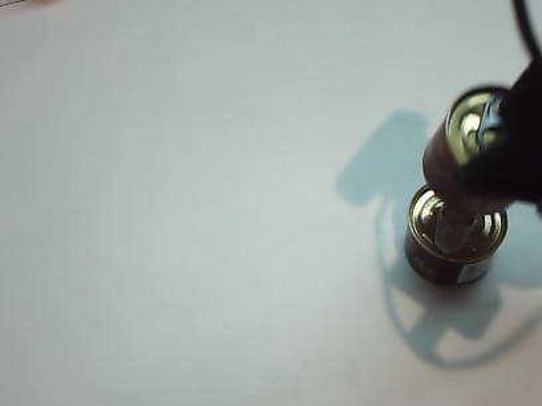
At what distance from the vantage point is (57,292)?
38.1 centimetres

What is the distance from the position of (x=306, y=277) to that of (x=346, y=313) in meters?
0.033

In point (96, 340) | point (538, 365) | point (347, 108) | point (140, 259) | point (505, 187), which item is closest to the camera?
point (505, 187)

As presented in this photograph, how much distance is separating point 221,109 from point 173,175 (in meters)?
0.064

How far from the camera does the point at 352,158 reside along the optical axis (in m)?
0.408

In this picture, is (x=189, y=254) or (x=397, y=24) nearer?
(x=189, y=254)

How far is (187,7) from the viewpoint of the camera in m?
0.506

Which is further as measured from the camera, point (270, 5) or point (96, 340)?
point (270, 5)

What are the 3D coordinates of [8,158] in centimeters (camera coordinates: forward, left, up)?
(44.3, 18.9, 3.2)

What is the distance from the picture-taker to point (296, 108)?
43.6 centimetres

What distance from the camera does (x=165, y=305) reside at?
1.206 ft

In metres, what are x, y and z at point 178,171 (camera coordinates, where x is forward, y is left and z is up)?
(0.419, 0.064, 0.022)

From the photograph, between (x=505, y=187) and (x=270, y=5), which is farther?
(x=270, y=5)

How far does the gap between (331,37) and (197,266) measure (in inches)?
8.33

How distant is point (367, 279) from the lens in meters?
0.361

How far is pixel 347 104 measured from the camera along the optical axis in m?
0.433

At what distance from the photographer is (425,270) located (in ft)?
1.136

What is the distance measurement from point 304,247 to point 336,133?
0.092 meters

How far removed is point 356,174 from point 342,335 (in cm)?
11.2

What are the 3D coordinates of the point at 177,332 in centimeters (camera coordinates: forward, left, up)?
(35.8, 5.5, -7.7)

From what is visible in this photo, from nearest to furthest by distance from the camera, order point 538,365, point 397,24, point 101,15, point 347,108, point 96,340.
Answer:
1. point 538,365
2. point 96,340
3. point 347,108
4. point 397,24
5. point 101,15

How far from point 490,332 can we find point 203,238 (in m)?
0.182

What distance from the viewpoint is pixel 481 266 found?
0.332 m
